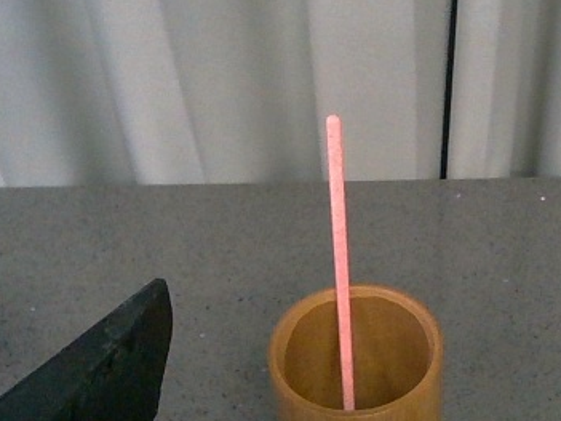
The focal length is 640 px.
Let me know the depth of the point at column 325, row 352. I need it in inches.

Depth: 13.1 inches.

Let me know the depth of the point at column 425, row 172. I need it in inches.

Depth: 25.2 inches.

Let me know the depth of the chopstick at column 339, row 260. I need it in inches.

Depth: 12.4 inches.

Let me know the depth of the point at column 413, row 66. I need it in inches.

Depth: 22.3 inches.

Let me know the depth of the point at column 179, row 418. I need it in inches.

Depth: 17.1 inches.

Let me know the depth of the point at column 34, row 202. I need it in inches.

Depth: 26.6 inches.

